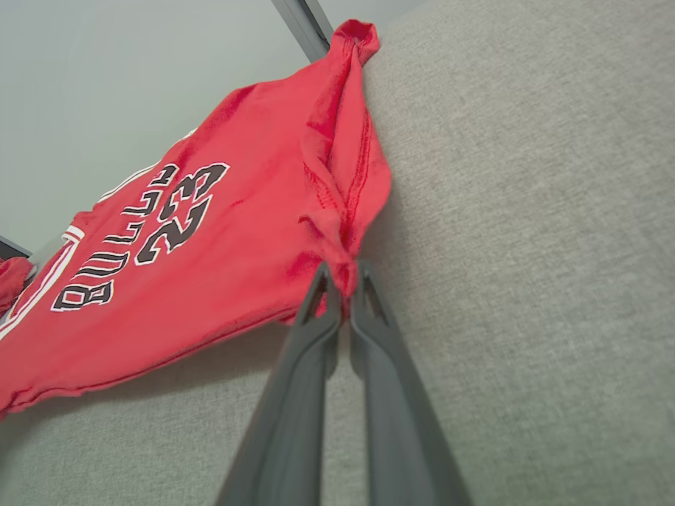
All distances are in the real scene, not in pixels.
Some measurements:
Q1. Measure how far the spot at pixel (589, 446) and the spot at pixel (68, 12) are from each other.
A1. ~83.7 cm

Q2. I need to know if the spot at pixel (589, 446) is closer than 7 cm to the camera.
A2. Nope

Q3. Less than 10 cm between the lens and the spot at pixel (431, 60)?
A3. Nope

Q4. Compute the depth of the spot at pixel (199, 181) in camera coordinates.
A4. That's 29.3 cm.

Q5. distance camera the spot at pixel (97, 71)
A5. About 65.5 cm.

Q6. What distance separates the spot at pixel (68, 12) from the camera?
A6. About 58.1 cm.

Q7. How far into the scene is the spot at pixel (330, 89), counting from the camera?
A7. About 24.0 cm.

